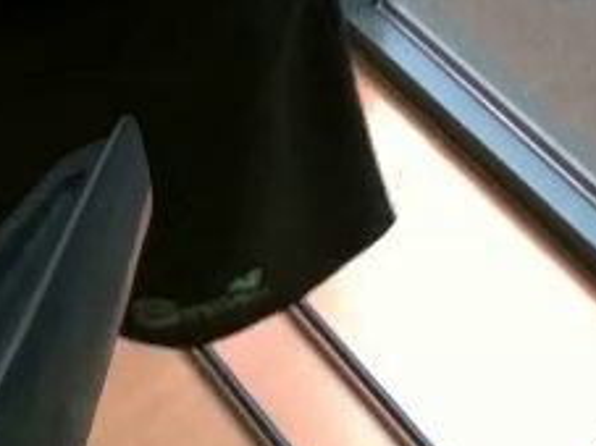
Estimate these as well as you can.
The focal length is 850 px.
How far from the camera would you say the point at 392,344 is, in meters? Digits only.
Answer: 1.297
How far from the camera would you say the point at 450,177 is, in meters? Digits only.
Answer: 1.451
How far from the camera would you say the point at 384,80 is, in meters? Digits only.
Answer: 1.577
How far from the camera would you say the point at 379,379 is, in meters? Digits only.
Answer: 1.270
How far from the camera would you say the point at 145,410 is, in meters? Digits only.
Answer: 1.251
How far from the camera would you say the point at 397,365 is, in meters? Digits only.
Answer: 1.279
